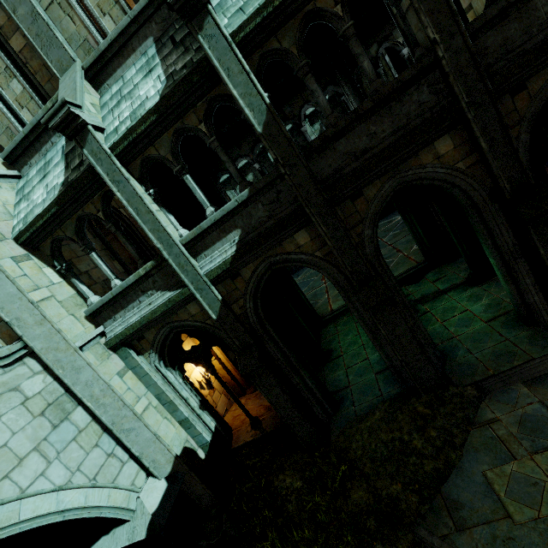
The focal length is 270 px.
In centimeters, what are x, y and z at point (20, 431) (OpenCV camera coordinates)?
(-472, 292, 509)

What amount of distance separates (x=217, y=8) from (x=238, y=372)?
415 inches

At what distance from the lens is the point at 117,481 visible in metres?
5.98

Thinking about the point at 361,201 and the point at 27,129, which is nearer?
the point at 361,201

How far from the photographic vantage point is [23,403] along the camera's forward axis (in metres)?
5.35

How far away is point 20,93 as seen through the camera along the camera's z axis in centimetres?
702

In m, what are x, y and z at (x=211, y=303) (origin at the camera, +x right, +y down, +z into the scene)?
(-1.46, 0.70, 6.45)

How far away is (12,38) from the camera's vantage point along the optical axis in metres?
6.66

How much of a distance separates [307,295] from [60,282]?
12.2 m

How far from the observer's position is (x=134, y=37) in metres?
6.36

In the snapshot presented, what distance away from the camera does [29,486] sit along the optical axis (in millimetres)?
4809

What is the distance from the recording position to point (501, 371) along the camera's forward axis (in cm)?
585

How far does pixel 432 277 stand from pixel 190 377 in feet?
31.3

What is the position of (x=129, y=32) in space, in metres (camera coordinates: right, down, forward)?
(-3.30, -5.52, 6.26)

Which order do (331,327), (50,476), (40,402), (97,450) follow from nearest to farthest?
(50,476), (40,402), (97,450), (331,327)

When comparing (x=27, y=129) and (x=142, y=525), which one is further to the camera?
(x=27, y=129)

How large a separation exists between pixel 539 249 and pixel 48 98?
11.5 metres

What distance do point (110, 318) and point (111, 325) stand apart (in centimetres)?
18

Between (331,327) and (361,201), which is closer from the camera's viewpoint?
(361,201)

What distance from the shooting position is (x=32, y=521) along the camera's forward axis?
4648 millimetres

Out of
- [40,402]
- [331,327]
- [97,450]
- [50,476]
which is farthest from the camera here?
[331,327]

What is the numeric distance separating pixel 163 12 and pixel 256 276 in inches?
247

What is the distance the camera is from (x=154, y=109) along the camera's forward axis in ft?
17.8
